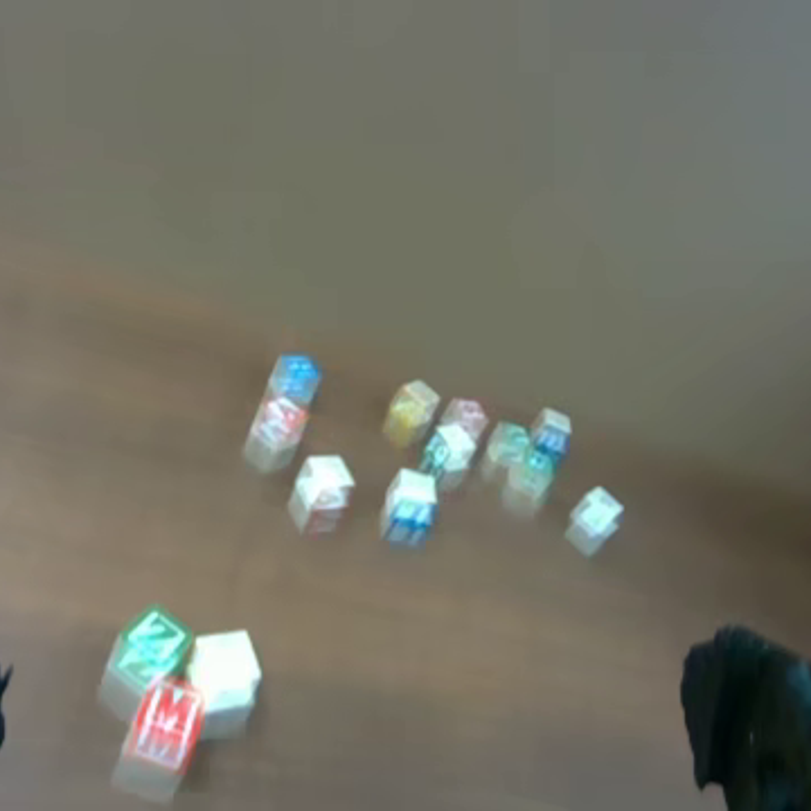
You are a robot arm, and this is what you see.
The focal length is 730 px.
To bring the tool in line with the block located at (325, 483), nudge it left.
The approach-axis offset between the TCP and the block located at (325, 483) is 0.375 m.
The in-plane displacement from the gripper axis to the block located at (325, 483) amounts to 0.022 m left and 0.206 m down.
